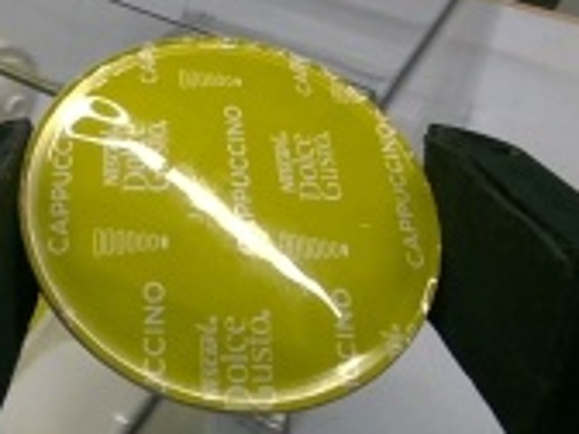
Does the photo show a single yellow-lidded capsule? Return a boolean. True
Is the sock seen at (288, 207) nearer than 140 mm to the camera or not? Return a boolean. Not in this picture
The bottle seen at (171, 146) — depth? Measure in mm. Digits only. Bottle not visible
What's the distance to the surface at (225, 53) from the camera position? Measure in mm. Digits only. 96
